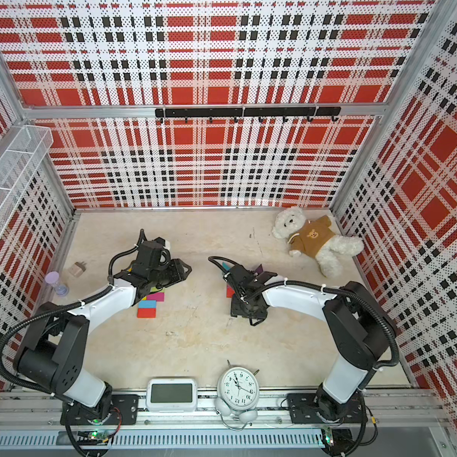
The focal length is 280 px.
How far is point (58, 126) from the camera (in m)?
0.971
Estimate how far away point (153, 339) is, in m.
0.875
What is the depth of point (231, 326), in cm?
90.3
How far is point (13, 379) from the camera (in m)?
0.451
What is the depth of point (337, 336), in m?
0.492
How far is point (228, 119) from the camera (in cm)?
96.2
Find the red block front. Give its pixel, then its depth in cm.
(141, 313), 91.5 cm
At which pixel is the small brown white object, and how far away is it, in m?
(77, 269), 1.015 m
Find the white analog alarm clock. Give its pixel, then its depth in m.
(238, 387), 0.746 m
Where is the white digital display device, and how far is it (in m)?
(181, 395), 0.729 m
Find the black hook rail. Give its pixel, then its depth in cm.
(160, 114), 89.9 cm
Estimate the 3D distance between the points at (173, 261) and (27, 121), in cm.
67.3
